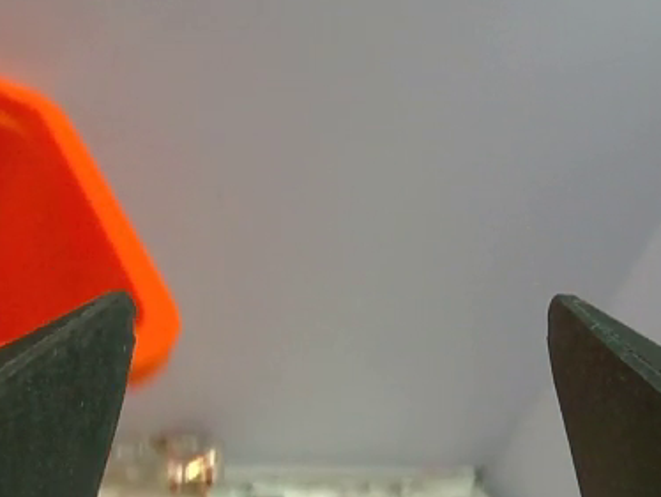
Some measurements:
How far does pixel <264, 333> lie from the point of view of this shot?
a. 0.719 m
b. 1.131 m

a.

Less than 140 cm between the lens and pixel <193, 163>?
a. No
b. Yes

b.

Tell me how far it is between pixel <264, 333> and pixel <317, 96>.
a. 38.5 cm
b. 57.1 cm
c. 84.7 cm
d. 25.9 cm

d.

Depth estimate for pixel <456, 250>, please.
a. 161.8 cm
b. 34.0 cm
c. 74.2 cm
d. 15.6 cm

c.

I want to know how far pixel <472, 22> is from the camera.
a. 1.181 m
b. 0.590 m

b.

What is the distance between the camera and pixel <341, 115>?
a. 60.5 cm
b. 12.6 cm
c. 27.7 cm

a.

